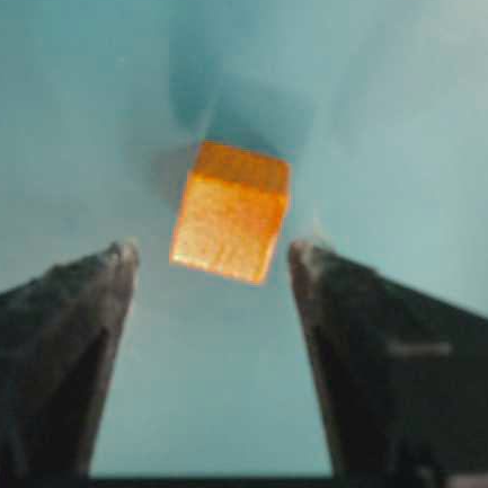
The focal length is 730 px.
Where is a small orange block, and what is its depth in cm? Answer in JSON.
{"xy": [230, 212], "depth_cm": 18.0}
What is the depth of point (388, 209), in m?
0.201
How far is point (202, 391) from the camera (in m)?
0.236
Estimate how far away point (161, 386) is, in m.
0.237
